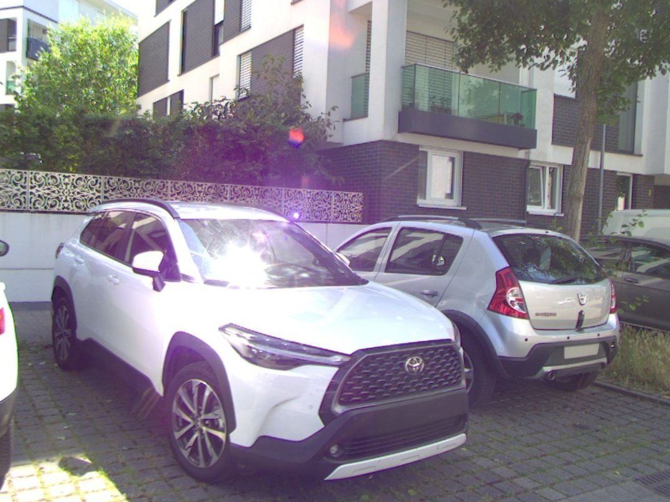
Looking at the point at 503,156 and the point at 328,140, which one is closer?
the point at 328,140

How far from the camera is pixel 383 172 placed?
13.0m

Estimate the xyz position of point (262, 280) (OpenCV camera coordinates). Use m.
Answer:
(-0.48, 0.19, 4.03)

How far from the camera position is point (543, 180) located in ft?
53.7

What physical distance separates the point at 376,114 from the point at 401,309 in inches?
375

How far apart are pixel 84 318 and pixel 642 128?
17560 mm

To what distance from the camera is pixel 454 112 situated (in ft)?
44.2

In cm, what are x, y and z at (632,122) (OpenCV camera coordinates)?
(831, -351, 1845)

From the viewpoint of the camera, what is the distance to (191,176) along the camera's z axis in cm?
1098

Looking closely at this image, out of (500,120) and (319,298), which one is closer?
(319,298)

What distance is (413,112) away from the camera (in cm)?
1283

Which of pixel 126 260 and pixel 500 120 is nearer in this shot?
pixel 126 260

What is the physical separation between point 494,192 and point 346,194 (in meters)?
3.79

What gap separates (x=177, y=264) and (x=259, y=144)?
7.63 m

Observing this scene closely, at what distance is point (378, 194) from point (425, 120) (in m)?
1.74

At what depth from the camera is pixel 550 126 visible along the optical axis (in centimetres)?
1616

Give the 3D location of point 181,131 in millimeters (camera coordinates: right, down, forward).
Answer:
(-2772, -2060, 10794)

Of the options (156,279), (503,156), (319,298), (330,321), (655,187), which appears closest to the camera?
(330,321)

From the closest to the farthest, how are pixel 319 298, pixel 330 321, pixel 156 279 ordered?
pixel 330 321
pixel 319 298
pixel 156 279

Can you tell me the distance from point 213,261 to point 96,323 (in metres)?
1.41

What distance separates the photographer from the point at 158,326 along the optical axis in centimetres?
389

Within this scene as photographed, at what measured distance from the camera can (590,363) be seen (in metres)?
5.61

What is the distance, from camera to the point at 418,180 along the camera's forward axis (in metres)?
14.3
